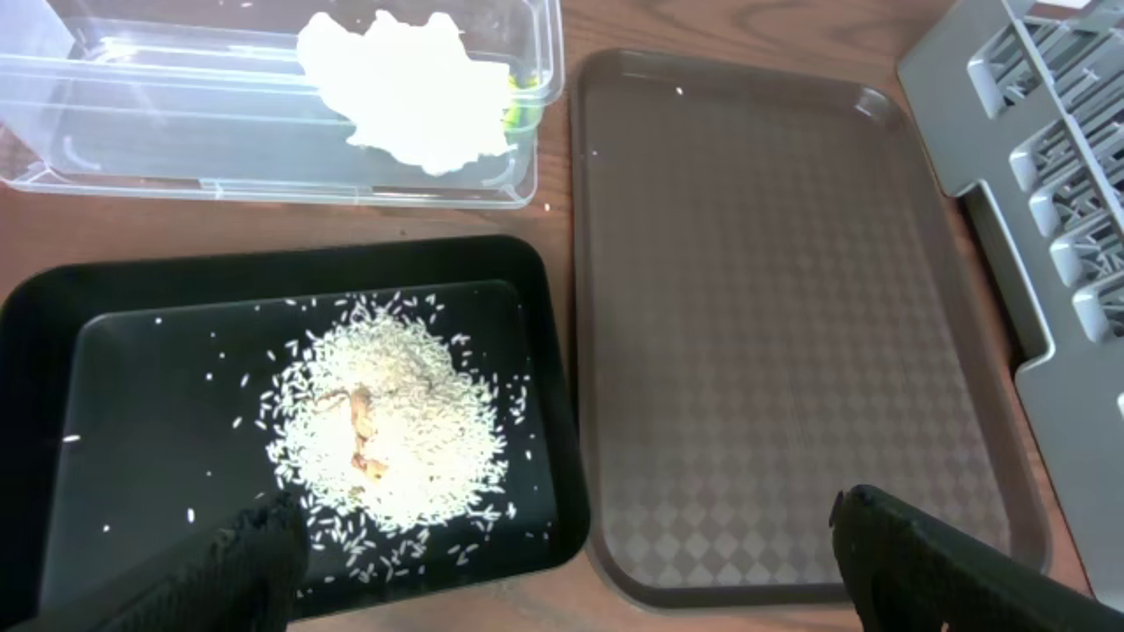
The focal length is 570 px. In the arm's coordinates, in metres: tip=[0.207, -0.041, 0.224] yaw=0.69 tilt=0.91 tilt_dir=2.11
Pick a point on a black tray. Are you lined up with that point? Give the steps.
Black tray: at (102, 369)
Spot straight below the gripper: (477, 562)
Offset right in the image ≈ -0.208 m
Offset up in the image ≈ 0.092 m
Image right, in the arm's axes = (cos(yaw), sin(yaw)) = (cos(0.69), sin(0.69)) = (0.771, 0.637)
Image up, in the arm's axes = (-sin(yaw), cos(yaw)) = (-0.637, 0.771)
Move = offset right × image right + offset up × image up = -0.208 × (0.771, 0.637) + 0.092 × (-0.637, 0.771) = (-0.219, -0.062) m
Goal = tip + move = (0.207, -0.041) + (-0.219, -0.062) = (-0.012, -0.103) m
Length of the move = √((-0.219)² + (-0.062)²) = 0.228 m
Lined up (within 0.02 m)? 0.228 ≥ 0.02, so no
